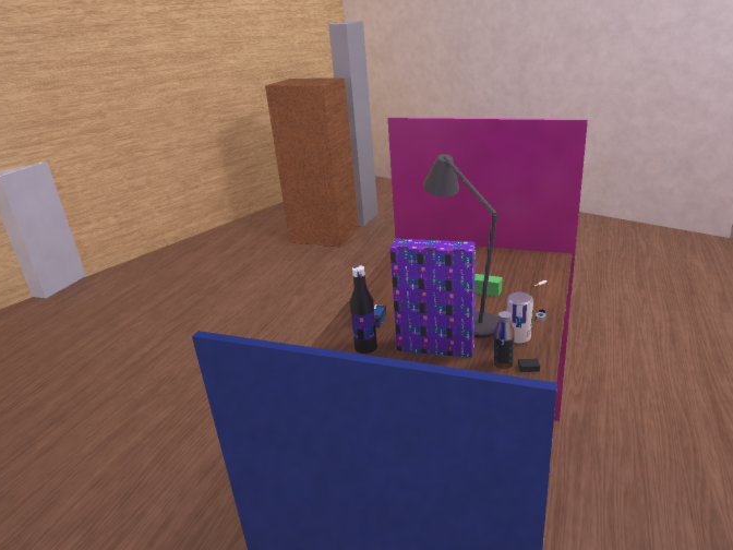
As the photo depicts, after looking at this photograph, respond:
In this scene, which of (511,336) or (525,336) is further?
(525,336)

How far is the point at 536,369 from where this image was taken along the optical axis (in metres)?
1.30

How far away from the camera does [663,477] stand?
6.226ft

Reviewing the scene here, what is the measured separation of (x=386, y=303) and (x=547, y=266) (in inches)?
22.23

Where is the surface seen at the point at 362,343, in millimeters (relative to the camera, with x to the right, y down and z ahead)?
(-8, 176, 1432)

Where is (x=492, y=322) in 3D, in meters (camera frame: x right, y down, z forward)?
(0.344, 0.130, 1.491)

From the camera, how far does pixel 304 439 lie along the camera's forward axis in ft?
3.53

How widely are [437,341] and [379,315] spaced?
225 mm

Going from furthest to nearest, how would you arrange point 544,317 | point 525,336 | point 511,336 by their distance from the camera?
point 544,317, point 525,336, point 511,336

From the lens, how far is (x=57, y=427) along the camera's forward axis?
2479mm

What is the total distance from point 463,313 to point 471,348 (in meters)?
0.10

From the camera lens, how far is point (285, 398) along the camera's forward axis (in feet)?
3.43

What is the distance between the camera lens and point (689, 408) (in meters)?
2.19

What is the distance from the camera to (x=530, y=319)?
139.5 centimetres

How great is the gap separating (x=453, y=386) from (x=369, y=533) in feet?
1.45

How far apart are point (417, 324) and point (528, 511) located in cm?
54.5

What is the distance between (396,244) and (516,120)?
0.73m

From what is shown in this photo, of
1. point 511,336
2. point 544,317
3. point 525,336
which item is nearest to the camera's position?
point 511,336

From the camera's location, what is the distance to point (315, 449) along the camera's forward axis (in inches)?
42.39

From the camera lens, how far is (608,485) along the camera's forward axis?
1.90m

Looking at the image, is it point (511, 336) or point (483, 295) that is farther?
point (483, 295)

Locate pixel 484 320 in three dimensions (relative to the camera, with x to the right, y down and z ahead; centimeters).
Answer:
(32.5, 12.5, 150.5)
